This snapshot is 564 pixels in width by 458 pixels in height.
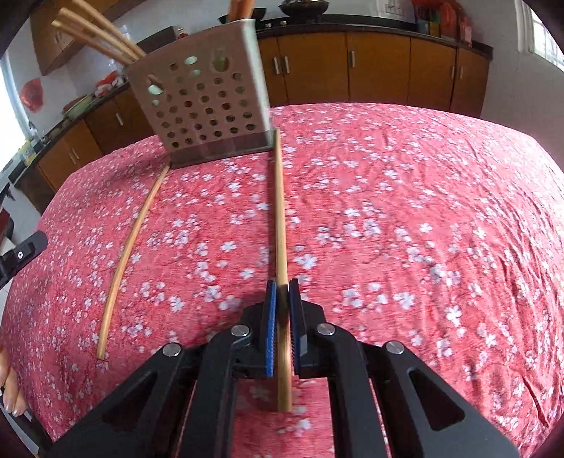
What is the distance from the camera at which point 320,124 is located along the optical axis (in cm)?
25.6

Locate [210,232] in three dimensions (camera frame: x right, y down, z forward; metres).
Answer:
(-0.056, 0.003, 0.169)

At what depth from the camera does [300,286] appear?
0.131 m

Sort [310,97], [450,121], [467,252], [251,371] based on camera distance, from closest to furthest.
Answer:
1. [251,371]
2. [467,252]
3. [450,121]
4. [310,97]

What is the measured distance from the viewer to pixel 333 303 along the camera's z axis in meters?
0.121

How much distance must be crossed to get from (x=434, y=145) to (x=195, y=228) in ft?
0.894

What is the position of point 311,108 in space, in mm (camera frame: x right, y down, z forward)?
(43, -177, 291)

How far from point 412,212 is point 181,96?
23.1 centimetres

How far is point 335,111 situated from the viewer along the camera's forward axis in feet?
0.911

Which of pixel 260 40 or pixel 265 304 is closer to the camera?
pixel 265 304

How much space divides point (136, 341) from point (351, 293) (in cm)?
15.0

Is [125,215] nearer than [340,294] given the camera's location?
No

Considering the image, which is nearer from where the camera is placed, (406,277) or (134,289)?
(406,277)

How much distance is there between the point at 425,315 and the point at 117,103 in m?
1.774

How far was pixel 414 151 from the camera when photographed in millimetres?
201

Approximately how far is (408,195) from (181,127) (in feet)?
0.758

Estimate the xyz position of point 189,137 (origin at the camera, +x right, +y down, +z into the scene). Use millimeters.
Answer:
(-101, -100, 213)

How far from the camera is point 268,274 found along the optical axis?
13.9 cm

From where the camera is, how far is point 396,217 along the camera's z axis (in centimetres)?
15.1

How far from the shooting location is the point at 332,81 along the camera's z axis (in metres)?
1.069

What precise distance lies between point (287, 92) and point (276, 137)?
114.1cm

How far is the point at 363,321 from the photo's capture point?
11.1 centimetres

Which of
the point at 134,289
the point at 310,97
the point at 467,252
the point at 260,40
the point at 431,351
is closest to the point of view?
the point at 431,351
